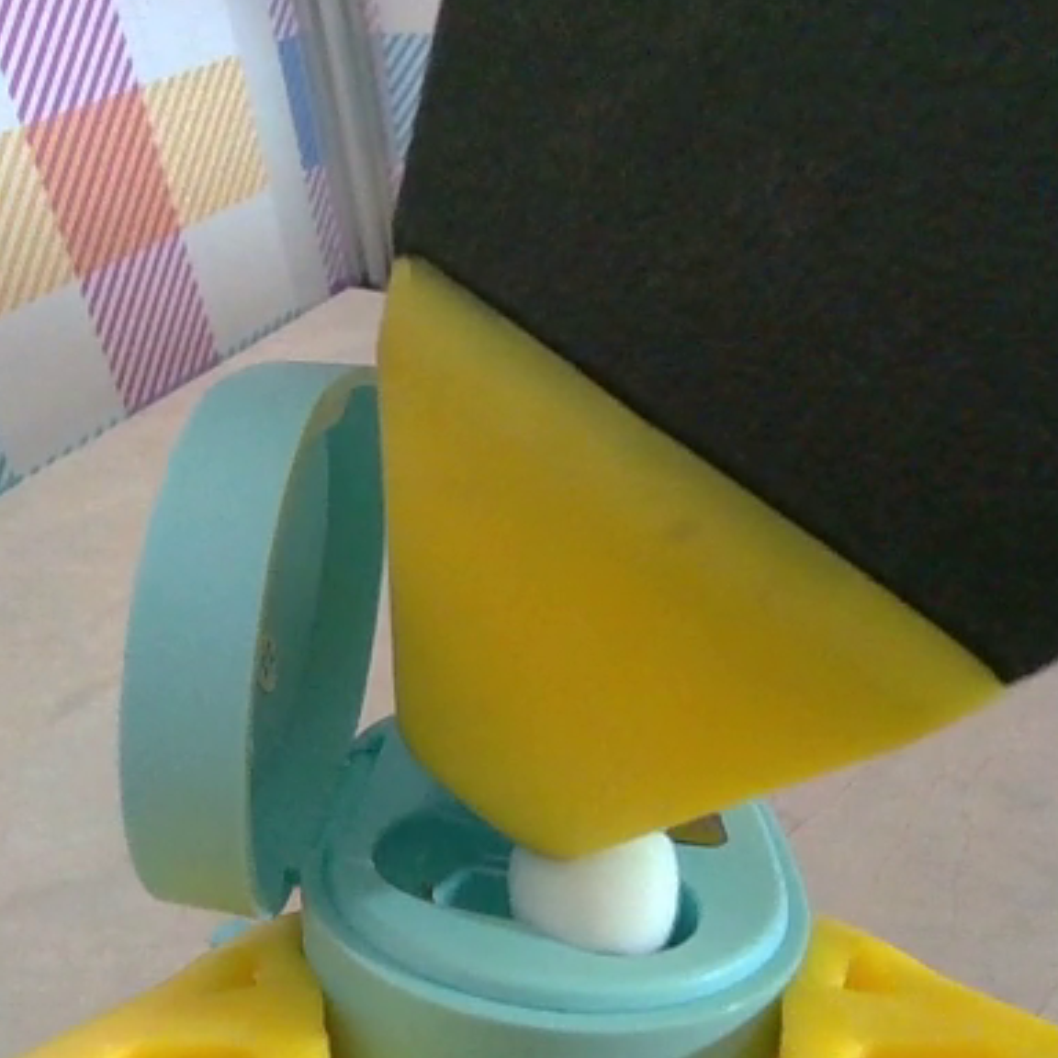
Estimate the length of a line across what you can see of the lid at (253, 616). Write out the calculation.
Actual span: about 3.9 cm
Opposite edges: (205, 907), (295, 364)
Apparent span = sqrt((295 - 205)^2 + (907 - 364)^2) = 550 px
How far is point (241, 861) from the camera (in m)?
0.070
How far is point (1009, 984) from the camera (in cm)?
31.4
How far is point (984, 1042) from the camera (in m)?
0.067
